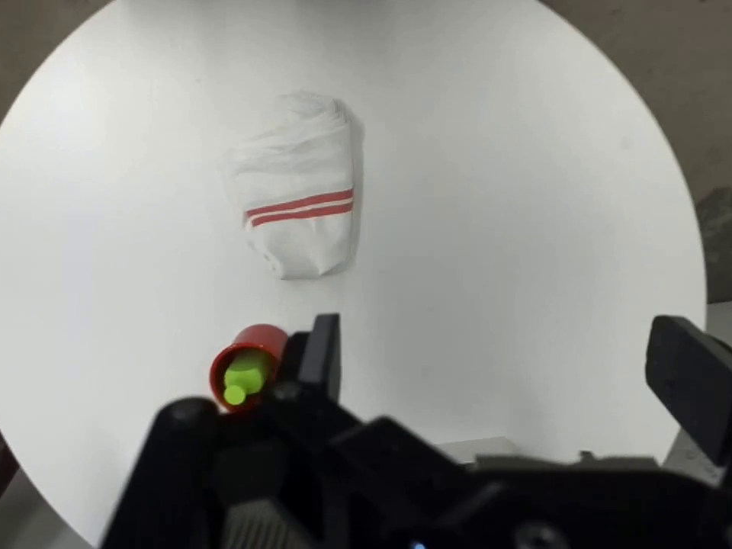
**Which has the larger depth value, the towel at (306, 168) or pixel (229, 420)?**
The towel at (306, 168).

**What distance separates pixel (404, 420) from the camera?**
About 71.6 cm.

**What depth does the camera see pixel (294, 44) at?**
About 60.7 cm.

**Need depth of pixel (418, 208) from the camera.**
About 64.1 cm.

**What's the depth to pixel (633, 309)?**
About 65.5 cm.

